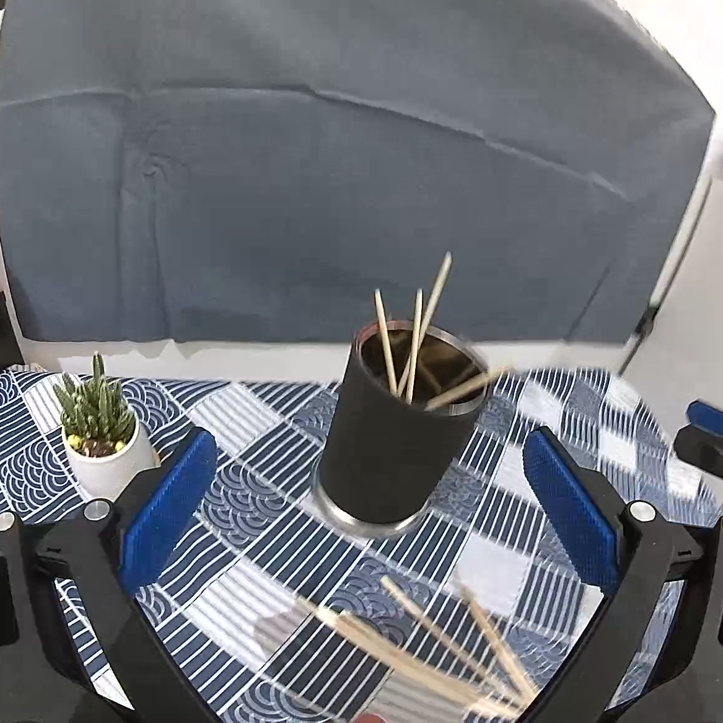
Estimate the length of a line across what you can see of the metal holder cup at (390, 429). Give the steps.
Actual size ≈ 9.9 cm
Opposite edges: (333, 413), (461, 450)
Size in the image = √((461 − 333)² + (450 − 413)²) = 133 px
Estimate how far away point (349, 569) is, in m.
0.268
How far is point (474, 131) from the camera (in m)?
0.394
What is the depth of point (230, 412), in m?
0.376
